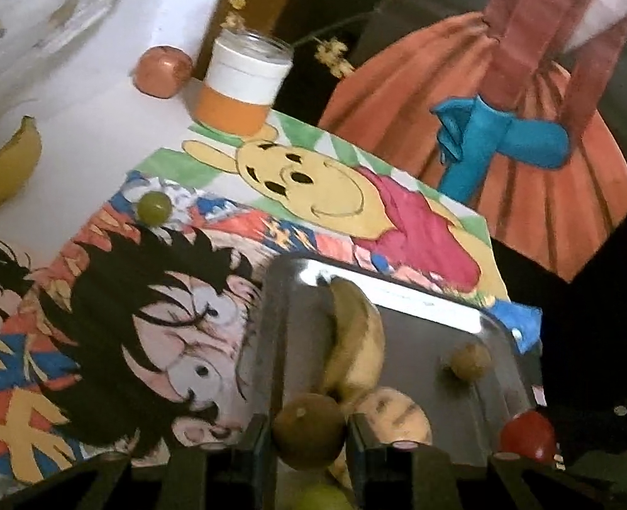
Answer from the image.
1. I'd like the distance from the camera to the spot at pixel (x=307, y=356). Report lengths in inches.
Roughly 10.7 inches.
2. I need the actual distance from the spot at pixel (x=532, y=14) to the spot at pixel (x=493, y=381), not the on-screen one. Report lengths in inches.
That's roughly 24.0 inches.
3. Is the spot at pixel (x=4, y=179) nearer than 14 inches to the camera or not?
Yes.
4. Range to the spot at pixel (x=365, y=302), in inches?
It's 11.4 inches away.
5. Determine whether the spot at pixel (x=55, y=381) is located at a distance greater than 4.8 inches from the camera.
Yes.
